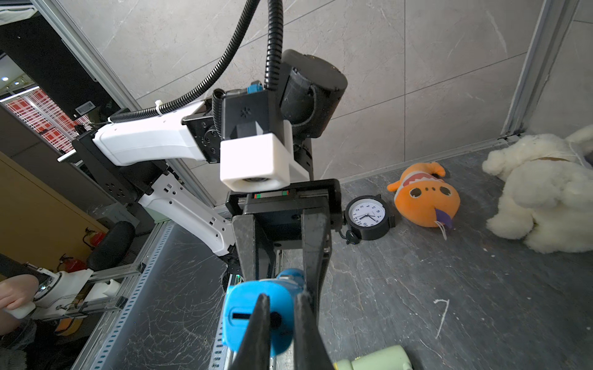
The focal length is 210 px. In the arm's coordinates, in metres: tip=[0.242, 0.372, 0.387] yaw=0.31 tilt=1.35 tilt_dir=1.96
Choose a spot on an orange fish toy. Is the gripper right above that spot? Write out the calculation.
Orange fish toy: at (423, 199)
Going straight down, the gripper lands: below the picture
Offset right in the picture ≈ 0.203 m
Offset up in the picture ≈ 0.273 m
Picture right, in the arm's axes = (cos(yaw), sin(yaw)) = (cos(0.31), sin(0.31)) = (0.952, 0.305)
Picture up, in the arm's axes = (-sin(yaw), cos(yaw)) = (-0.305, 0.952)
Move = offset right * picture right + offset up * picture up = 0.203 * (0.952, 0.305) + 0.273 * (-0.305, 0.952) = (0.110, 0.322) m
Target = tip + move = (0.242, 0.372) + (0.110, 0.322) = (0.352, 0.694) m
Length of the move = sqrt(0.110^2 + 0.322^2) = 0.340 m
Lined up (within 0.02 m)? 0.340 >= 0.02, so no
